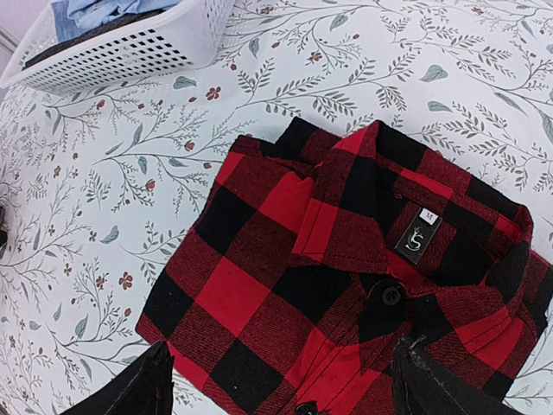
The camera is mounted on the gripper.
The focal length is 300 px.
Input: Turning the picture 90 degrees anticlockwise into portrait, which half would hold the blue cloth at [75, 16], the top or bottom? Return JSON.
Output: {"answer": "bottom"}
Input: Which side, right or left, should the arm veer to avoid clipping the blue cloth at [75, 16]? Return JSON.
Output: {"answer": "right"}
